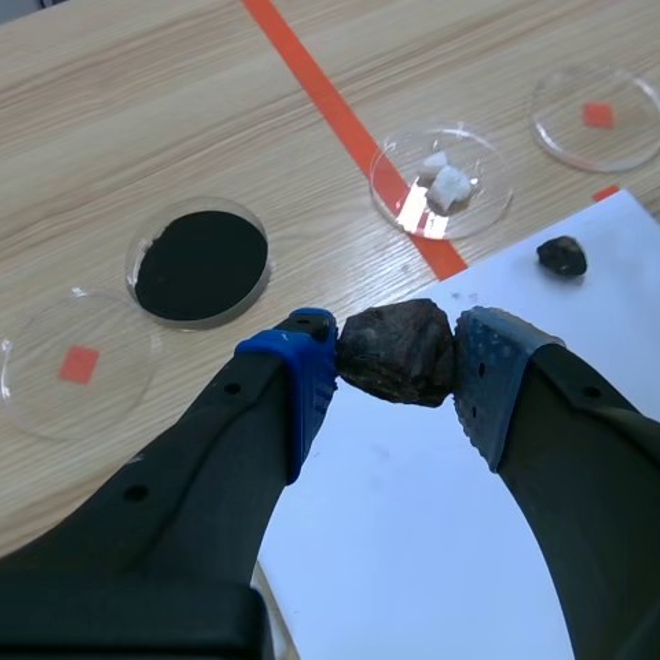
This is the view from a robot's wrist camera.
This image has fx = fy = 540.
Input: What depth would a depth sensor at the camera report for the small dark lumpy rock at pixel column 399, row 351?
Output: 13.4 centimeters
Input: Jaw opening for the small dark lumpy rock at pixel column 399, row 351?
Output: 3.0 centimeters
